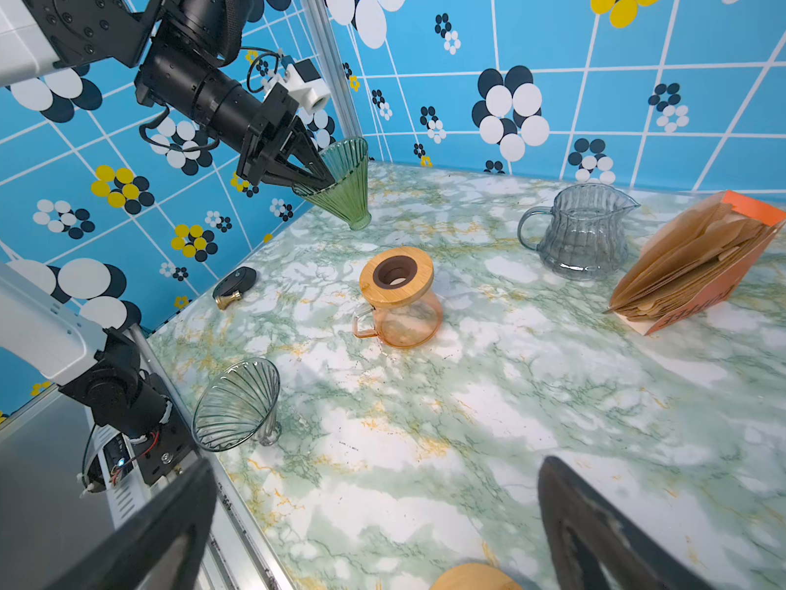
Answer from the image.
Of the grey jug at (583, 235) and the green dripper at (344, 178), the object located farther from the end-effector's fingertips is the grey jug.
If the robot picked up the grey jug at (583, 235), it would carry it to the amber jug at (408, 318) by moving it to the left in the frame.
